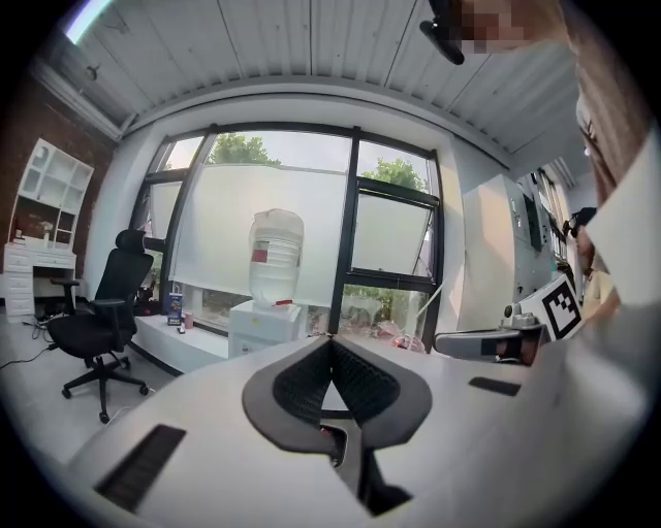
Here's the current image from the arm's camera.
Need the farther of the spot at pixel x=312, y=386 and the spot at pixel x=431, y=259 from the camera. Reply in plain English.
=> When the spot at pixel x=312, y=386 and the spot at pixel x=431, y=259 are compared by camera distance, the farther is the spot at pixel x=431, y=259.
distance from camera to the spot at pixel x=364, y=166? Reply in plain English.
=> From the viewpoint of this photo, the spot at pixel x=364, y=166 is 4.5 ft away.
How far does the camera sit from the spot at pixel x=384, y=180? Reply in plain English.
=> The spot at pixel x=384, y=180 sits 4.5 ft from the camera.
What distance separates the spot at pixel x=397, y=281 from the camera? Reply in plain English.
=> The distance between the camera and the spot at pixel x=397, y=281 comes out to 4.1 ft.
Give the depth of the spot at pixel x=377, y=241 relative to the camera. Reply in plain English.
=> The camera sees the spot at pixel x=377, y=241 at a depth of 4.5 ft.
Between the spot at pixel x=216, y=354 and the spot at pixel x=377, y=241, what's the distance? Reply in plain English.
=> In the real scene, the spot at pixel x=216, y=354 and the spot at pixel x=377, y=241 are separated by 5.1 ft, point to point.
